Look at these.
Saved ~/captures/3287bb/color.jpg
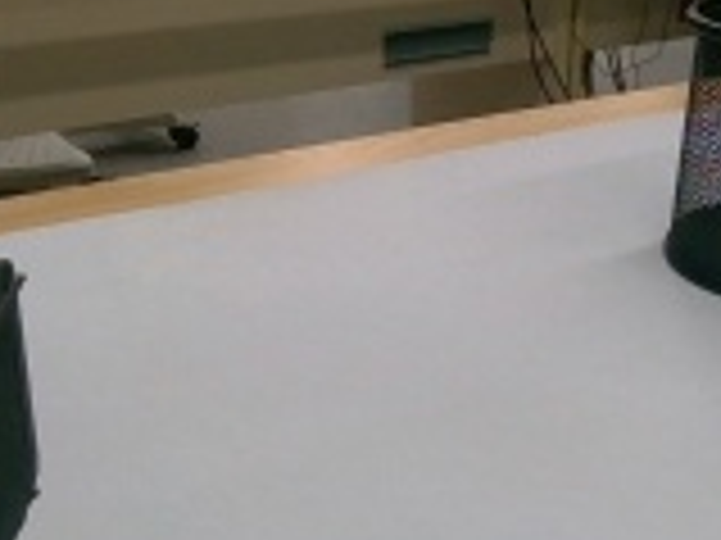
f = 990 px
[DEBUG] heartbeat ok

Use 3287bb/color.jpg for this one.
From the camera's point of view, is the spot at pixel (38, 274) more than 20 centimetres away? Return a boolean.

true

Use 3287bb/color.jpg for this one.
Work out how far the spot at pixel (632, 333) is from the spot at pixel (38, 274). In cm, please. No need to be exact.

23 centimetres

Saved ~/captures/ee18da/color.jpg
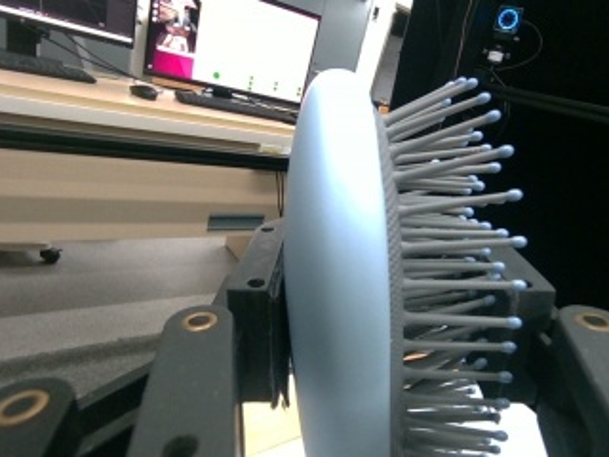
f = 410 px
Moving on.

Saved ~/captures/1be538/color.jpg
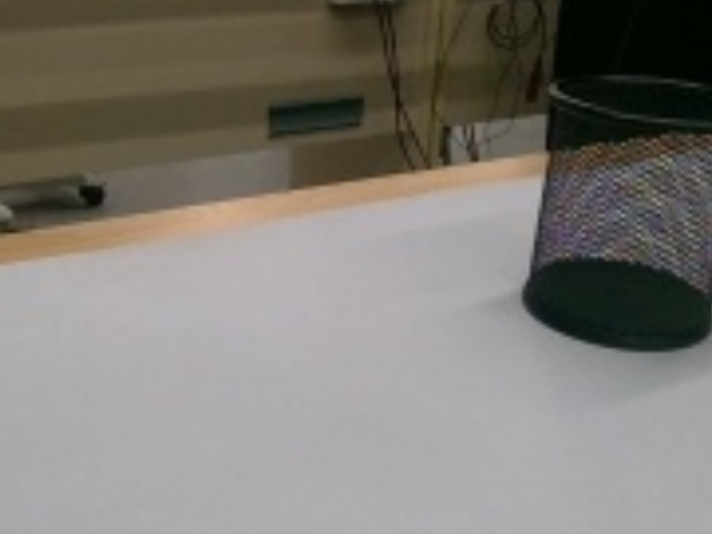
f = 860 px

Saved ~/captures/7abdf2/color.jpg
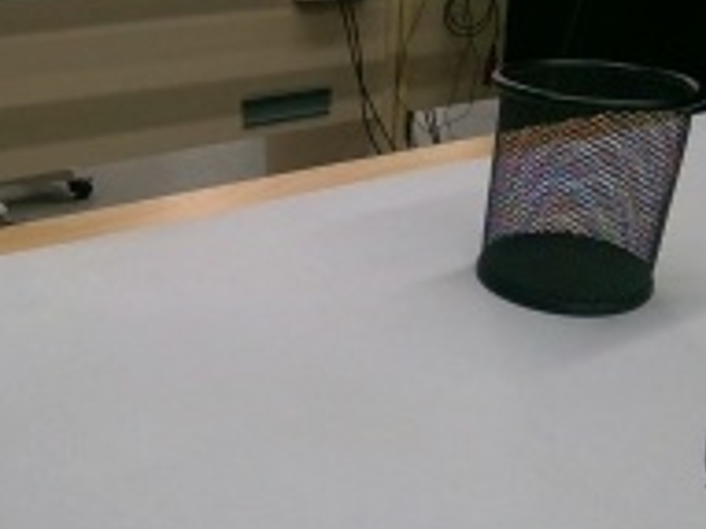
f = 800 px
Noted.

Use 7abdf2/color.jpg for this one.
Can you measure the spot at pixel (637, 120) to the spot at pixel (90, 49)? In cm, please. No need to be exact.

127 centimetres

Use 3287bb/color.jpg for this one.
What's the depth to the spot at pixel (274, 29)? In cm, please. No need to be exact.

155 centimetres

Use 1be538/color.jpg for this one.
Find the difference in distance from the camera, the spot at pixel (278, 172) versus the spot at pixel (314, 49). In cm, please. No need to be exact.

59 centimetres

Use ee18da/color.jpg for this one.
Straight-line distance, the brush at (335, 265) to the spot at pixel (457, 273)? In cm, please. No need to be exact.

3 centimetres

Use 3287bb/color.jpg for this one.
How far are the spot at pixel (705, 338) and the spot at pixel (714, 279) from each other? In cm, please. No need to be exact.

4 centimetres

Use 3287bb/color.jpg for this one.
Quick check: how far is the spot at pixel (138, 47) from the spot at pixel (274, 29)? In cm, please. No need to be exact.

22 centimetres

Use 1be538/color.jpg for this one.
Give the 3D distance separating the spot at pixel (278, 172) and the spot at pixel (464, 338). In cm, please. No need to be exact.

189 centimetres

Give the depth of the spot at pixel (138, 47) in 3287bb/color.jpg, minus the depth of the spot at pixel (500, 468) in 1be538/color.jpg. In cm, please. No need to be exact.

118 centimetres

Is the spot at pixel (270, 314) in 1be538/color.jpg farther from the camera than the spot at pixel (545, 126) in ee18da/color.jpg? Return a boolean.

false

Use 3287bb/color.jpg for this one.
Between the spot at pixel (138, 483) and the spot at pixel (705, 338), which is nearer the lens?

the spot at pixel (138, 483)

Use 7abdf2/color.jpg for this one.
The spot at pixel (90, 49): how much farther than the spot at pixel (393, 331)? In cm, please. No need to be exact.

105 centimetres

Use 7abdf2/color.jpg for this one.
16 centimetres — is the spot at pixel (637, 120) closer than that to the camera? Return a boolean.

false

